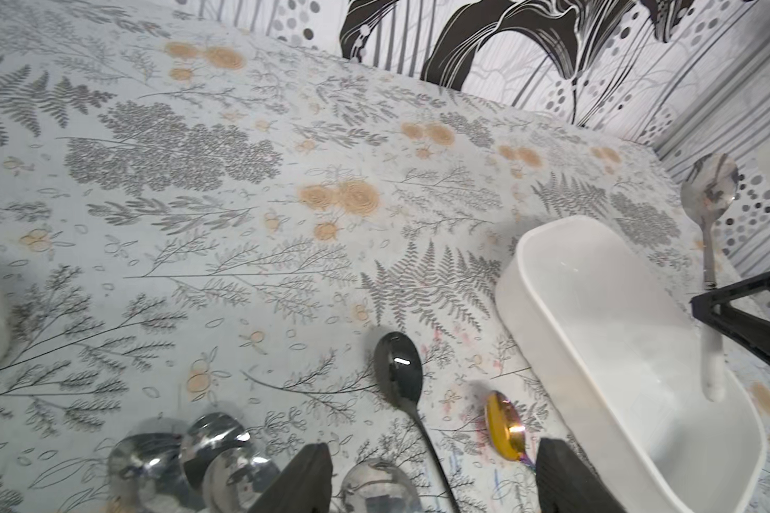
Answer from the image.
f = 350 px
Operator: Does the storage box at (600, 321) appear somewhere other than left of the photo's centre?
Robot: yes
Operator: Which answer, right or left, is the true side of the gripper where the gold spoon at (505, 426) sits in the camera view?
Robot: right
